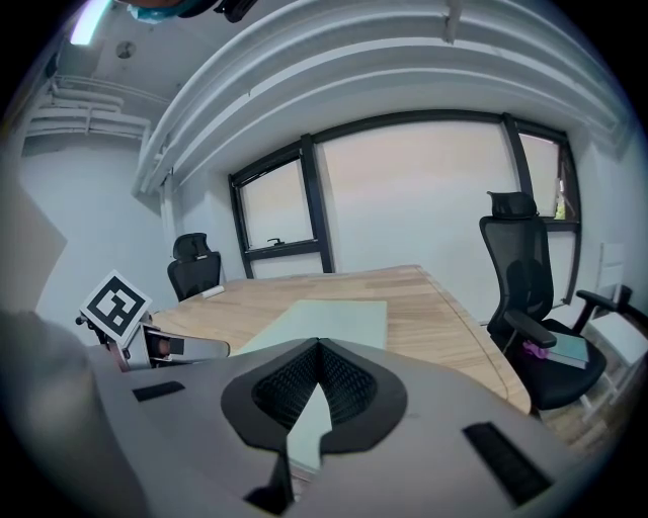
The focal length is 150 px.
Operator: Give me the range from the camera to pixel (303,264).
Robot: From where the picture was taken, pixel (303,264) is about 1260 mm away.
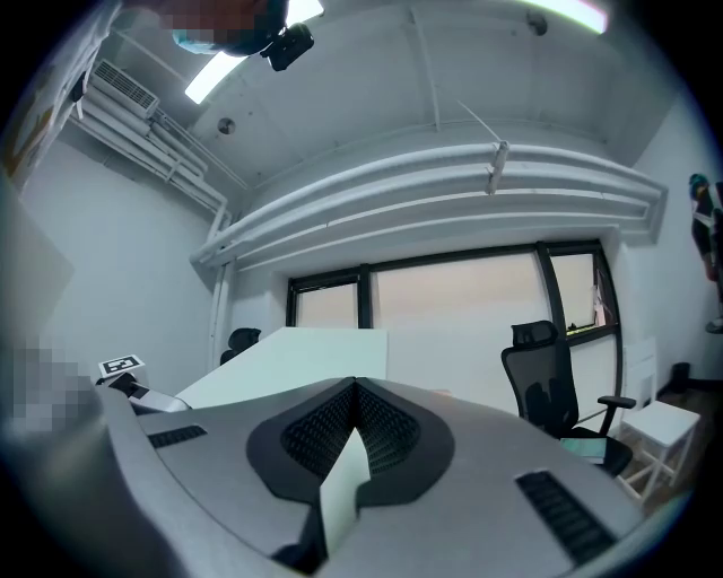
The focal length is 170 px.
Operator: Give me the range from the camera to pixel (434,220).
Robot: From where the picture was taken, pixel (434,220) is about 1167 mm away.
